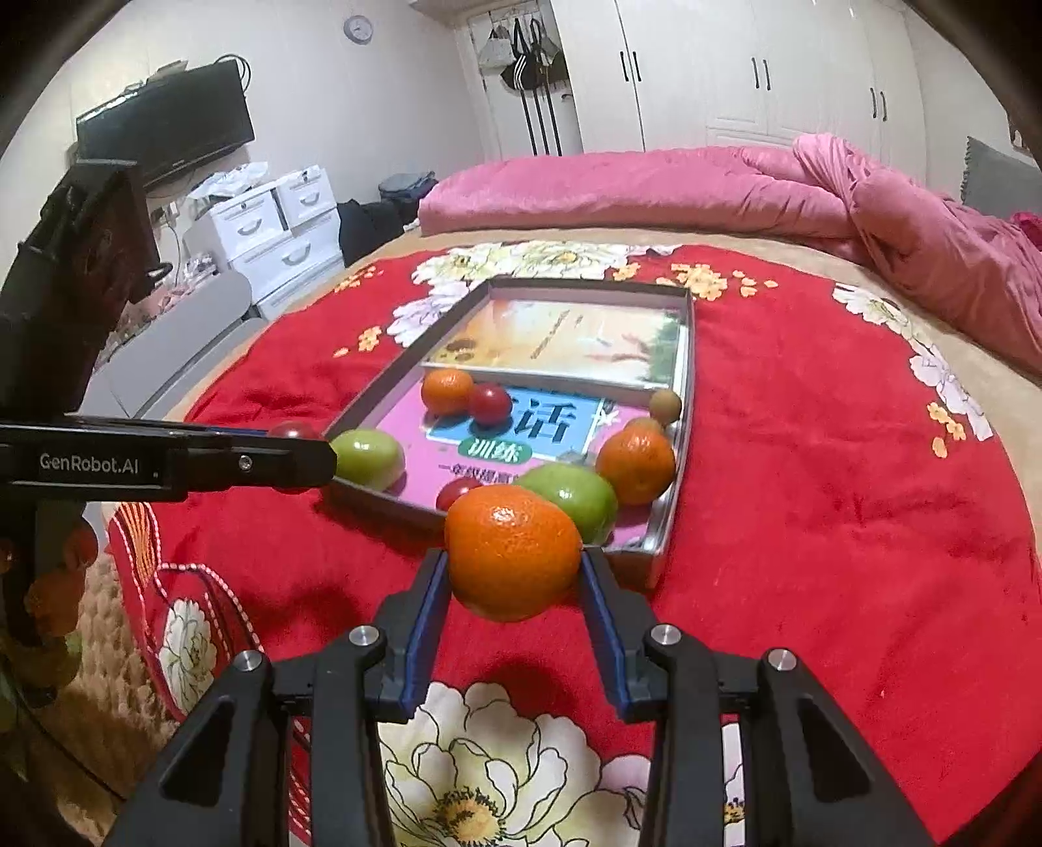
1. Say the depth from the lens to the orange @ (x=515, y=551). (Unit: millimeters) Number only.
98
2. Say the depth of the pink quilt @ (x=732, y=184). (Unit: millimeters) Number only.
529
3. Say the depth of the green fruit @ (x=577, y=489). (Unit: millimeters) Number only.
180
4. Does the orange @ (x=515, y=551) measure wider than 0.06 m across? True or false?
False
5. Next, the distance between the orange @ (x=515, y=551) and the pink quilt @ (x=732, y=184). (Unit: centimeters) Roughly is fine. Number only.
79
